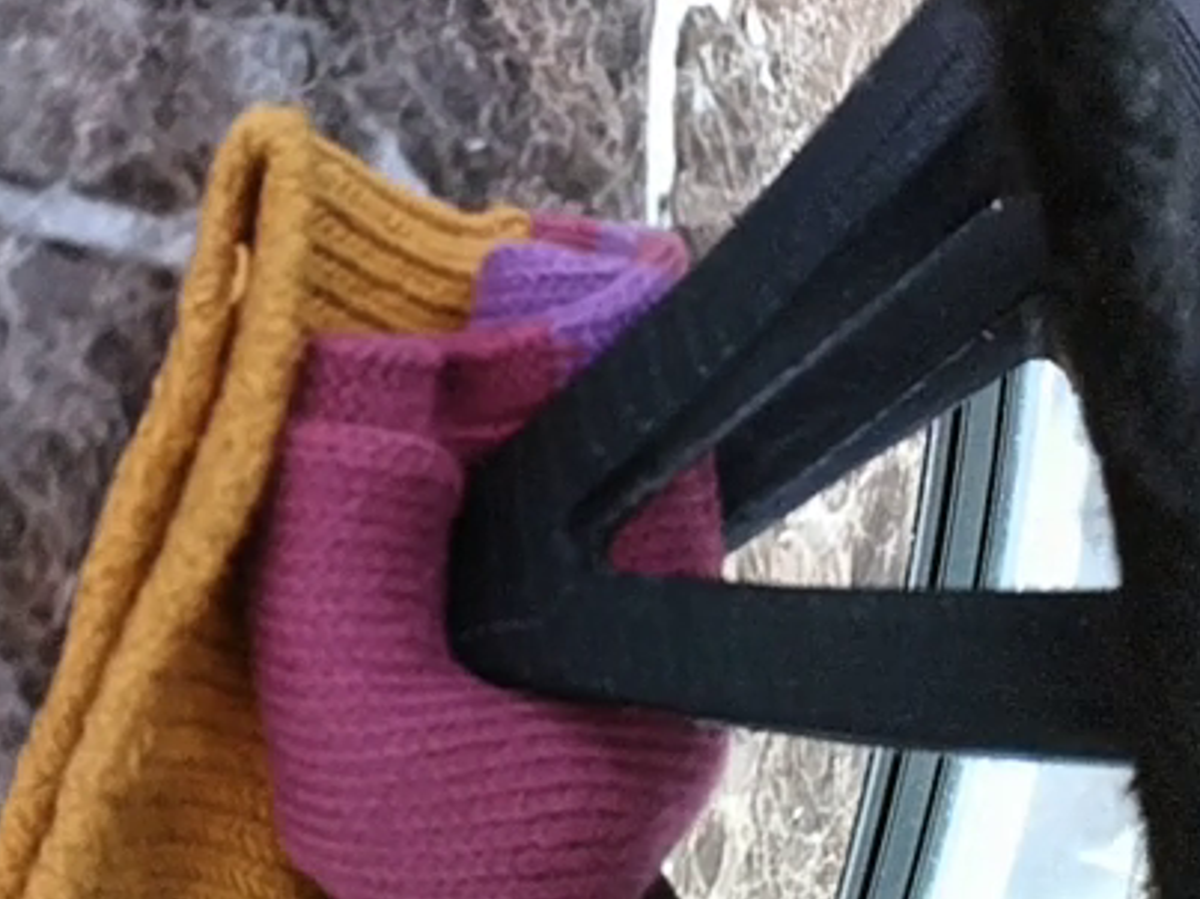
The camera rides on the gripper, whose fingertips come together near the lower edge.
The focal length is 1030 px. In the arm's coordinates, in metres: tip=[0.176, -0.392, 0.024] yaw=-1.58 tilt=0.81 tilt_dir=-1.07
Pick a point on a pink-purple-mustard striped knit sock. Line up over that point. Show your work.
Pink-purple-mustard striped knit sock: at (495, 829)
Where the gripper would land: (410, 830)
Offset right in the image: about -0.015 m (measured parallel to the ground, though from here the point appears right of the landing spot)
Offset up in the image: about 0.018 m
Image right, in the arm's axes = (cos(yaw), sin(yaw)) = (cos(-1.58), sin(-1.58)) = (-0.009, -1.000)
Image up, in the arm's axes = (-sin(yaw), cos(yaw)) = (1.000, -0.009)
Move = offset right * image right + offset up * image up = -0.015 * (-0.009, -1.000) + 0.018 * (1.000, -0.009) = (0.018, 0.015) m
Goal = tip + move = (0.176, -0.392) + (0.018, 0.015) = (0.194, -0.377) m
Distance to move = sqrt(0.018^2 + 0.015^2) = 0.023 m
Already lined up (within 0.02 m)? 0.023 >= 0.02, so no
